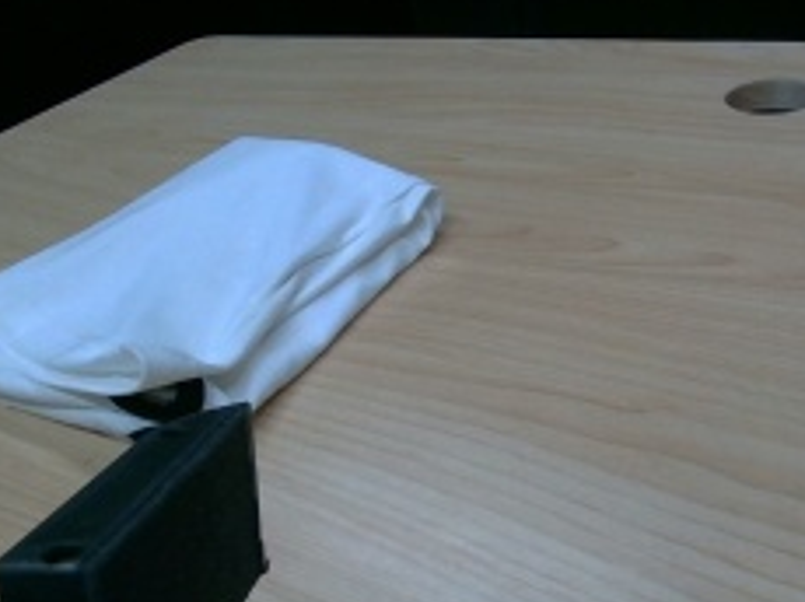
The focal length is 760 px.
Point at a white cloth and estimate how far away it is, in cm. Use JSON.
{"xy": [211, 285], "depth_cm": 31.2}
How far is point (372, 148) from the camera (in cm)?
44.8
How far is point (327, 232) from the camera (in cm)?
32.6
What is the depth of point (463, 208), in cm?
37.2
